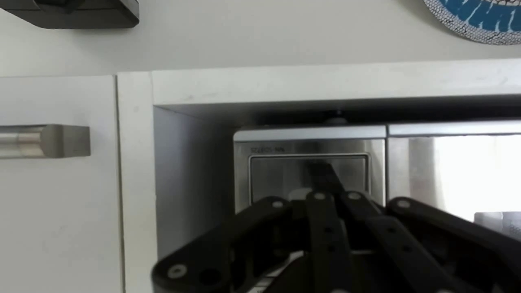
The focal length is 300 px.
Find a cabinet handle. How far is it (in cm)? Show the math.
Pixel: (44, 141)
Edge pixels: (44, 125), (45, 158)
Size in the image = √((45 - 44)² + (158 - 125)²) = 33 px
Actual size ≈ 1.5 cm
Depth = focal length · actual size / size in the image = 300 · 1.5 / 33 = 13.6 cm
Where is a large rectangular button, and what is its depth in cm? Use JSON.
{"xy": [269, 175], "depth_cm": 17.1}
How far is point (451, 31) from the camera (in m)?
0.537
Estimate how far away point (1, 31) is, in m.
0.519
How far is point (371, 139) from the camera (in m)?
0.169
